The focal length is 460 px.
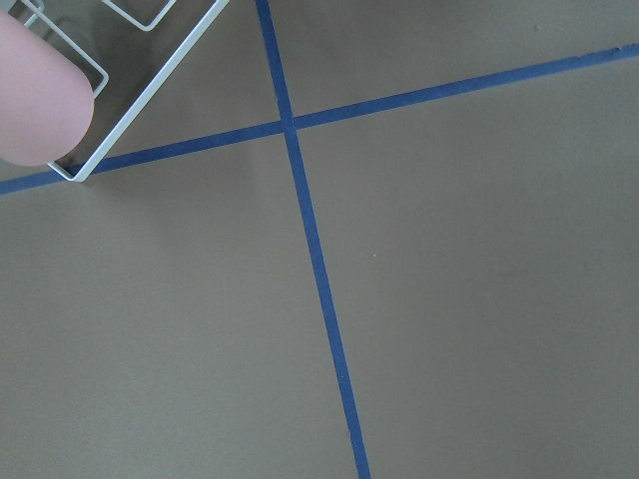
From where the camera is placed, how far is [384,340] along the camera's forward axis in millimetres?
375

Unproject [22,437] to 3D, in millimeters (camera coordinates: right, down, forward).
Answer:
(-244, 160, 378)

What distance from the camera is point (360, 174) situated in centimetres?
36.7

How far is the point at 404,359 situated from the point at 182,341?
0.18 metres

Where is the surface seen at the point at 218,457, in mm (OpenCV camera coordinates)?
(-83, 177, 380)

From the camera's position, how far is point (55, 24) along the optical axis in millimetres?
357

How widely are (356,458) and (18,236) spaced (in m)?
0.33

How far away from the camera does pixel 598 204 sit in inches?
14.54

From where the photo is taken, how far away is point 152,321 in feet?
1.23

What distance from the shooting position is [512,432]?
0.38 m

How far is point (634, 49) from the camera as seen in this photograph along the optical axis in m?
0.36

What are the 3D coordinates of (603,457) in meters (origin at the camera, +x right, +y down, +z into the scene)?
(0.235, 0.178, 0.382)

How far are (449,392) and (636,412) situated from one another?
0.512ft

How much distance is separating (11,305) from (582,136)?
1.558ft

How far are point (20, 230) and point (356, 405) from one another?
0.30 metres

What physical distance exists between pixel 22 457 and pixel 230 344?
0.20 metres

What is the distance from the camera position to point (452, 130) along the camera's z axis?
36.5 centimetres

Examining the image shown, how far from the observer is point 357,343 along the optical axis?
375 millimetres
